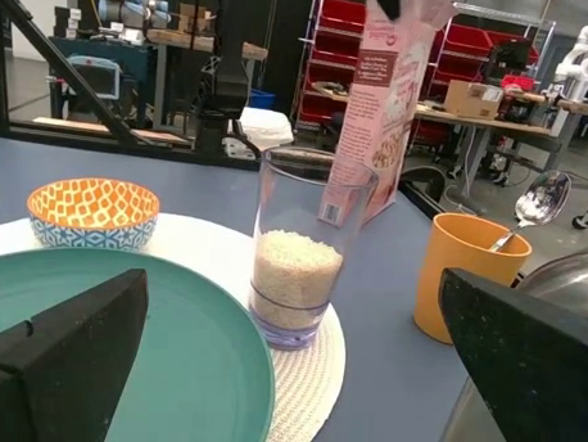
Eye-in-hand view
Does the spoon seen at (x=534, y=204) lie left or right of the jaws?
right
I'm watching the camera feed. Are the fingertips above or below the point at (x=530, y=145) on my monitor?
below
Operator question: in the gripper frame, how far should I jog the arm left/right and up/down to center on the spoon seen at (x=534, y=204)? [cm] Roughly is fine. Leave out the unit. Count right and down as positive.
23, 6
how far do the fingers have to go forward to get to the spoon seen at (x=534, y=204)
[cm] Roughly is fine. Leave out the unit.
24
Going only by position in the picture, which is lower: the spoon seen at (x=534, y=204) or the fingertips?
the fingertips
